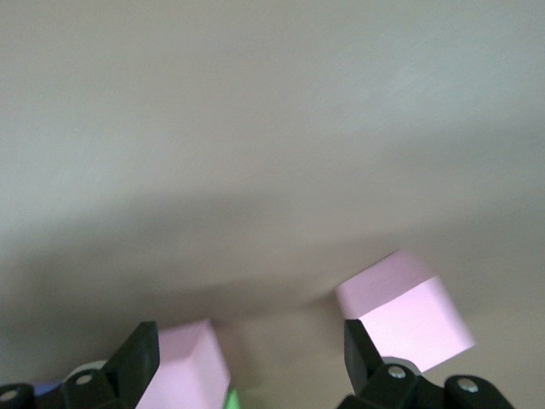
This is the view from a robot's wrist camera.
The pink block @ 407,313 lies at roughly 220 millimeters from the camera.
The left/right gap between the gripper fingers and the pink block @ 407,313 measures 100 millimeters to the right.
